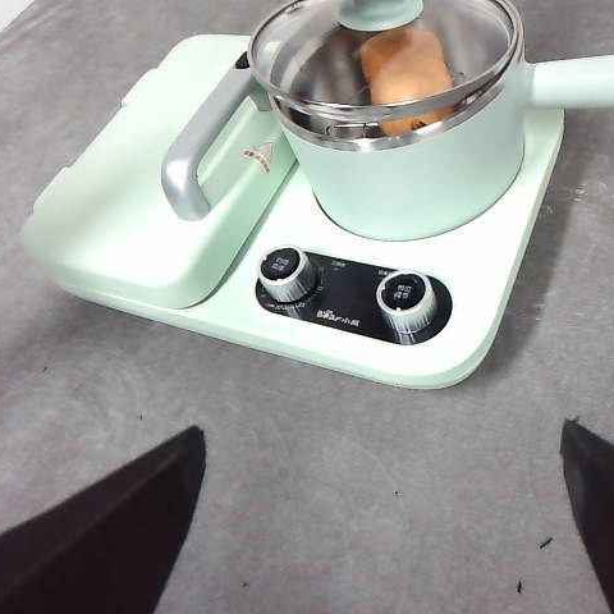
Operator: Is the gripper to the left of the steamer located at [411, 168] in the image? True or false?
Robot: true
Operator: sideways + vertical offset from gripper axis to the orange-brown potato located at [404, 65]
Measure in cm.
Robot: The alignment correction needed for the orange-brown potato located at [404, 65] in the end effector's frame is 1.3 centimetres to the right and 8.0 centimetres up.
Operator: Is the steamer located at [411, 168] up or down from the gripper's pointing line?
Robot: For pointing at the steamer located at [411, 168], the required vertical shift in the gripper's own frame is up.
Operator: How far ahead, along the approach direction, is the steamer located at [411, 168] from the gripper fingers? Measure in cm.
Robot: Along where the gripper points, the separation between its tips and the steamer located at [411, 168] is 22.5 centimetres.
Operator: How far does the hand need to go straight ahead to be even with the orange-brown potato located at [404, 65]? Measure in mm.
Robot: The approach-axis offset between the TCP and the orange-brown potato located at [404, 65] is 264 millimetres.
